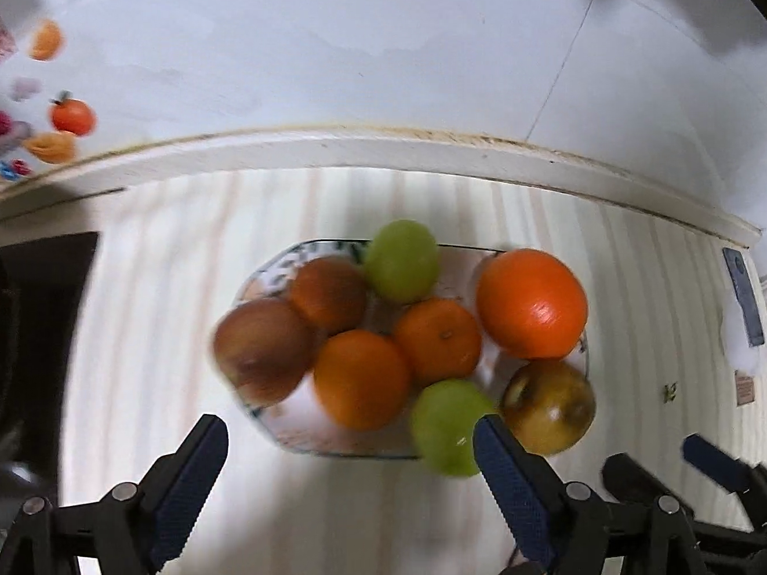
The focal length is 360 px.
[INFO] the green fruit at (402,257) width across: 5.0 cm
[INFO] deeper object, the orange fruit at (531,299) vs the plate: the plate
